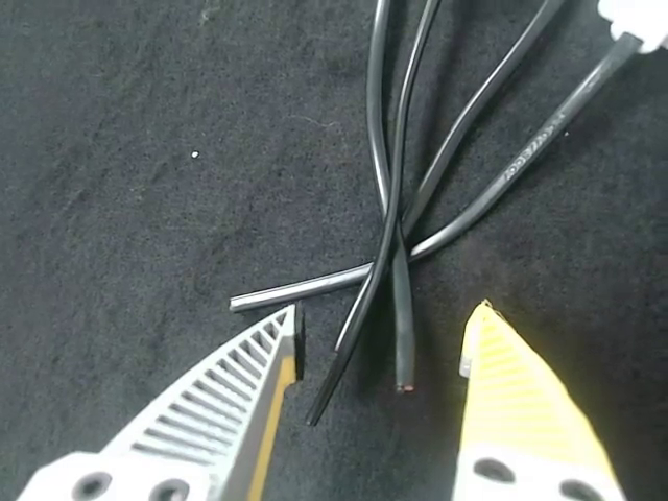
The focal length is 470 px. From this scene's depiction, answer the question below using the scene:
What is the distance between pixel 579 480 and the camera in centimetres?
7.1

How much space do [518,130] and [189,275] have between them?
0.114 m

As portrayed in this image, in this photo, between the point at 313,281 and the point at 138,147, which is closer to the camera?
the point at 313,281

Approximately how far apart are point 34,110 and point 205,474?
178 millimetres

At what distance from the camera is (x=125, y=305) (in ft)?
0.558

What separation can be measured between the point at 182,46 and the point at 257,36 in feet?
0.098

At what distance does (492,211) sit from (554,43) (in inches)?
2.02

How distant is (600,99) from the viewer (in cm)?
13.2

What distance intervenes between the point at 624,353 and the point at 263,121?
0.127 metres

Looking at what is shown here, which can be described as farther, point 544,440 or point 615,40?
point 615,40

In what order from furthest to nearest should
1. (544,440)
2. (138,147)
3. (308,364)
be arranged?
(138,147), (308,364), (544,440)

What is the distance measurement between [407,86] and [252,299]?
0.270 feet

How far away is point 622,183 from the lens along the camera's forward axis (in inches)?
5.03

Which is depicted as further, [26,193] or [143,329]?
[26,193]

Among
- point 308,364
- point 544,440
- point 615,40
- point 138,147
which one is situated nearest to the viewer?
point 544,440

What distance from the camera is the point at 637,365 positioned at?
123mm

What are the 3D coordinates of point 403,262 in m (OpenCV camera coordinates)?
(0.024, 0.005, 0.139)

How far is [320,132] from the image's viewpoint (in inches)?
6.15

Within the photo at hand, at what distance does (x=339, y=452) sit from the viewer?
0.469 feet

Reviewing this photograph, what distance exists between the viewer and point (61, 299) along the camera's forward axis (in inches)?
7.02

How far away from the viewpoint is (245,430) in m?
0.086

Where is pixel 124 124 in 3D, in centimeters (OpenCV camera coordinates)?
(-7.4, -4.5, 17.9)

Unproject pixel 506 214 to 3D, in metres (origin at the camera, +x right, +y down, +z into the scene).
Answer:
(0.052, -0.008, 0.136)
